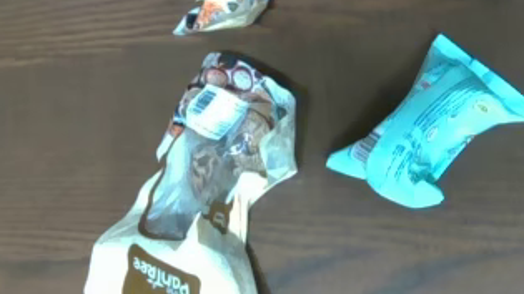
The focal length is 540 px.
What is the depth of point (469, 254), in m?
0.36
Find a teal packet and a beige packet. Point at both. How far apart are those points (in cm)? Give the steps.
Teal packet: at (461, 100), depth ≈ 34.8 cm
Beige packet: at (170, 276), depth ≈ 37.7 cm
Offset in the image plane ≈ 22.5 cm
Depth offset = 37.7 - 34.8 = 2.9 cm
Total distance = √(offset in the image plane² + depth offset²) = √(22.5² + 2.9²) = 22.7 cm
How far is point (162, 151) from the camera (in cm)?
44.8
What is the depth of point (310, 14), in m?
0.45
